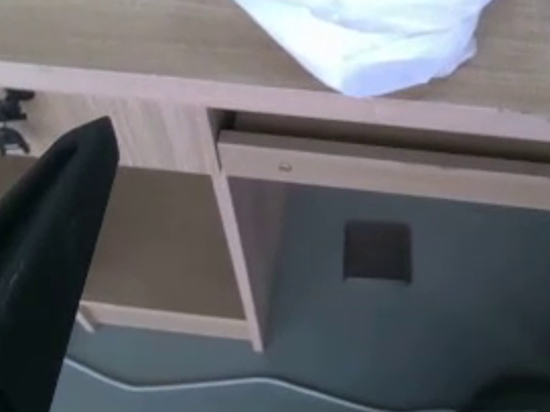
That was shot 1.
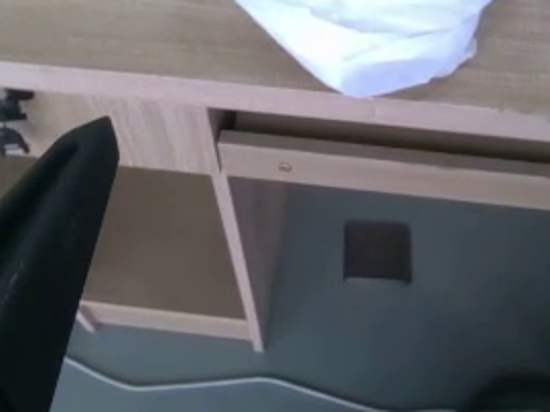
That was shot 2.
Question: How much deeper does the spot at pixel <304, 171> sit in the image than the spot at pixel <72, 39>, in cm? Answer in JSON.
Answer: {"result_cm": 9.4}

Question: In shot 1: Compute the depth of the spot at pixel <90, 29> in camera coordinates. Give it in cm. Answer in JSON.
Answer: {"result_cm": 46.4}

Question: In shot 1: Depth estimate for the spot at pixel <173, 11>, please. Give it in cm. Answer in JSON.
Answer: {"result_cm": 47.1}

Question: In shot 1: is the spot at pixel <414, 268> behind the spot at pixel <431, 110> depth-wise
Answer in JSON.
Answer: {"result": true}

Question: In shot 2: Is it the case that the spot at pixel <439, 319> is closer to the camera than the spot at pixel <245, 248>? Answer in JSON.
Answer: {"result": false}

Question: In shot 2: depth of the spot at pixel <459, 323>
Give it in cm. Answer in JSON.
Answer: {"result_cm": 107.2}

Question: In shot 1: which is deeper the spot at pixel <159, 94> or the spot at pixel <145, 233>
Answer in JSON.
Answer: {"result": "spot at pixel <145, 233>"}

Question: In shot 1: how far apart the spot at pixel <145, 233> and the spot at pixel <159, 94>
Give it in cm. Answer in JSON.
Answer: {"result_cm": 60.1}

